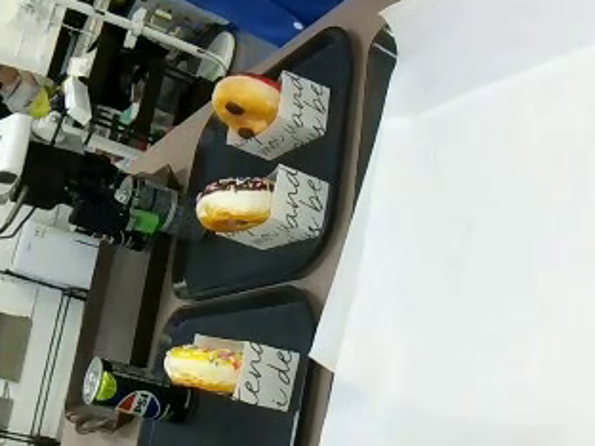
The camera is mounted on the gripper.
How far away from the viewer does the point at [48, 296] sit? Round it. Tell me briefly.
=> The distance from the camera to the point at [48, 296] is 344 cm.
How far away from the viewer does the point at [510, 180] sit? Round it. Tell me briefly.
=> The distance from the camera to the point at [510, 180] is 43 cm.
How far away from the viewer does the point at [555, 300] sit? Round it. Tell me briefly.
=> The distance from the camera to the point at [555, 300] is 37 cm.
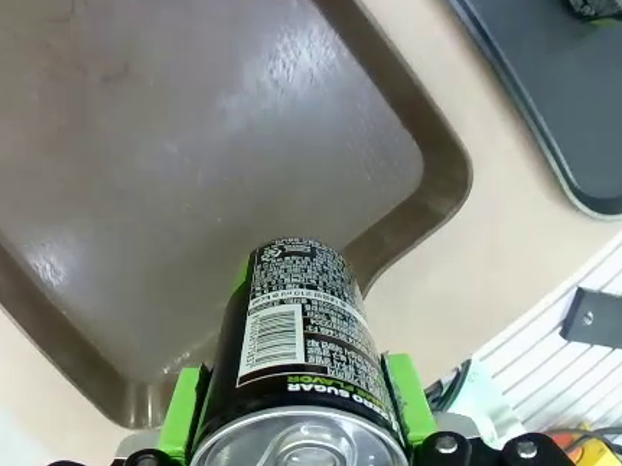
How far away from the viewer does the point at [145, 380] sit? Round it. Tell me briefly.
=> The distance from the camera to the point at [145, 380] is 35 cm.
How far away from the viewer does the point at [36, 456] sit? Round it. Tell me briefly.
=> The distance from the camera to the point at [36, 456] is 37 cm.
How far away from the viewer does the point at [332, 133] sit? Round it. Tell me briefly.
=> The distance from the camera to the point at [332, 133] is 31 cm.
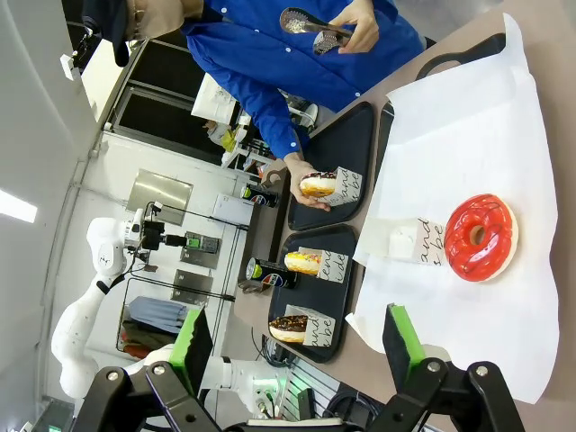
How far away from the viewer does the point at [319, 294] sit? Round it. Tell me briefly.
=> The distance from the camera to the point at [319, 294] is 64 cm.
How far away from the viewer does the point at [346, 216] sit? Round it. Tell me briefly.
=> The distance from the camera to the point at [346, 216] is 63 cm.
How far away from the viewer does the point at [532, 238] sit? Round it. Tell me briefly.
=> The distance from the camera to the point at [532, 238] is 26 cm.
